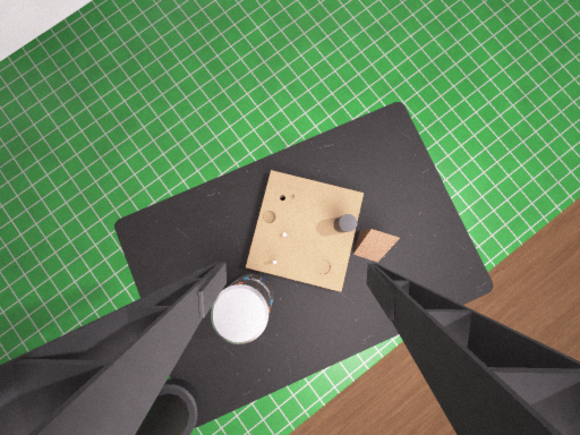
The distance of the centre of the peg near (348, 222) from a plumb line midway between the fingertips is 93 mm.
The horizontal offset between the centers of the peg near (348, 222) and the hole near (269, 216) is 119 mm.
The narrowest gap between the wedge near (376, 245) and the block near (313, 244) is 11 mm.
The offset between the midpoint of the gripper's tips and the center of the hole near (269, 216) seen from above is 69 mm.
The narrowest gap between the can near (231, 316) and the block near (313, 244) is 9 mm.
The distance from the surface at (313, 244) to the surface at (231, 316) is 167 mm.
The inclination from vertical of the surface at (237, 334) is 90°.
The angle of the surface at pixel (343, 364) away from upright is 89°.
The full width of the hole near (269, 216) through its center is 21 mm.
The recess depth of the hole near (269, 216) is 8 mm.
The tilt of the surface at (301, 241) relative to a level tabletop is 0°.
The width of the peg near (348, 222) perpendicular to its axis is 26 mm.
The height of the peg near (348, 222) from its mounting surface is 49 mm.
